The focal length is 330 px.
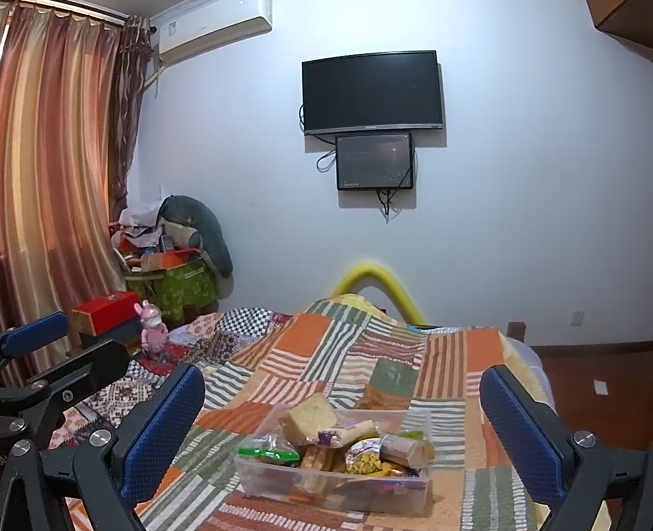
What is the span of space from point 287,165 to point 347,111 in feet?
1.50

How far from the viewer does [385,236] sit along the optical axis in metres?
1.72

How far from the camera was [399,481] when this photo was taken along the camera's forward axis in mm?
311

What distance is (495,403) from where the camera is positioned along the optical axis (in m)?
0.10

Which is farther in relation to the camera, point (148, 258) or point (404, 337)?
point (148, 258)

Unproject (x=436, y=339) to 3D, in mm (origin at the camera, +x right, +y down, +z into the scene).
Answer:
(312, 209, 885)

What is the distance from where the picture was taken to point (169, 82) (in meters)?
1.89

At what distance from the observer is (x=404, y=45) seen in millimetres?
1447

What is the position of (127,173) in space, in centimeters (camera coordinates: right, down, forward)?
(-142.3, -66.8, 199.1)

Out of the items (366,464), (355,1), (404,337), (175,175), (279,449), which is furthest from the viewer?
(175,175)

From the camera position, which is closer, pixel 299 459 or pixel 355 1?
pixel 299 459

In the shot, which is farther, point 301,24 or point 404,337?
point 301,24

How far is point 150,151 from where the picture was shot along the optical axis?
2032mm

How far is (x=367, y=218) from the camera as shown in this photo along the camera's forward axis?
1727mm

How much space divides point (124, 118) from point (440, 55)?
6.645 ft

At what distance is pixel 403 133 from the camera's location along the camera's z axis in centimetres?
151.3

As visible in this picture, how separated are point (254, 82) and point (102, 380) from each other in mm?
2005

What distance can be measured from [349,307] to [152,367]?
734 millimetres

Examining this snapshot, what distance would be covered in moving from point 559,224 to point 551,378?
82.1 cm

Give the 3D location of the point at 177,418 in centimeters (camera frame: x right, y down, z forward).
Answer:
(-4.6, 4.6, 8.6)

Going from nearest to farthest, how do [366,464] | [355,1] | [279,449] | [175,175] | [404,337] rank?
[366,464], [279,449], [404,337], [355,1], [175,175]

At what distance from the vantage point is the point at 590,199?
4.370 feet

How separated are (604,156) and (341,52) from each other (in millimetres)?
1565
